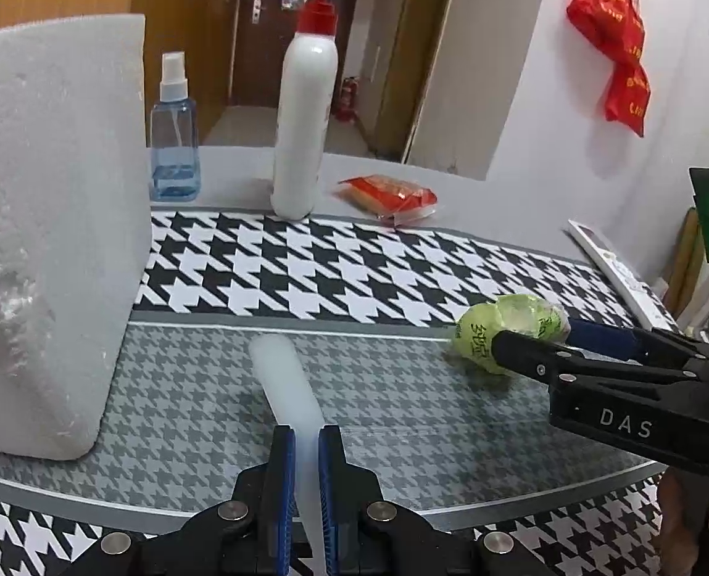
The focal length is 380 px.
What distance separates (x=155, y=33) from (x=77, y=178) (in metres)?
1.519

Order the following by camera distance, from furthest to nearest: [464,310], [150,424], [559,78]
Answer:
[559,78]
[464,310]
[150,424]

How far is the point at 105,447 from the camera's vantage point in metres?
0.129

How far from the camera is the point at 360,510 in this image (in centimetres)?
7.7

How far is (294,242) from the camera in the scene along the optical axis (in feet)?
0.905

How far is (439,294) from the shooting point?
10.45 inches

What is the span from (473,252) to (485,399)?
6.17 inches

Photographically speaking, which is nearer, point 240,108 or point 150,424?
point 150,424

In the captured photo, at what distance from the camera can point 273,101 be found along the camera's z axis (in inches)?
131.89

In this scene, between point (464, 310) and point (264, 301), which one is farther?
point (464, 310)

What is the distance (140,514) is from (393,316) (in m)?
0.178

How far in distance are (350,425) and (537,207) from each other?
0.443m

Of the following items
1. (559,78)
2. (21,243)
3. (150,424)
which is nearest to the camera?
(21,243)

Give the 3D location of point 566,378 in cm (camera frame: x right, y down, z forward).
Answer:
(7.9, 3.0, 12.2)

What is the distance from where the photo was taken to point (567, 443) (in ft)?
0.616

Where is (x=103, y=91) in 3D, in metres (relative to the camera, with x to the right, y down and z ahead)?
(-0.100, -0.088, 0.118)

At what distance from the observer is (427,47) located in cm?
222.0

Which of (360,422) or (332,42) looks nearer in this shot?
(360,422)

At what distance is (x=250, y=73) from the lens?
3.127m

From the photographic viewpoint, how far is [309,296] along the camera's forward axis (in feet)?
0.764

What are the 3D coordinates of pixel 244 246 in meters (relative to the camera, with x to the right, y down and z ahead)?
(-0.077, -0.030, 0.260)

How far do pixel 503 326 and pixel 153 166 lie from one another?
28.2 cm

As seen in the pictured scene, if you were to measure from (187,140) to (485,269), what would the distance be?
0.874 ft
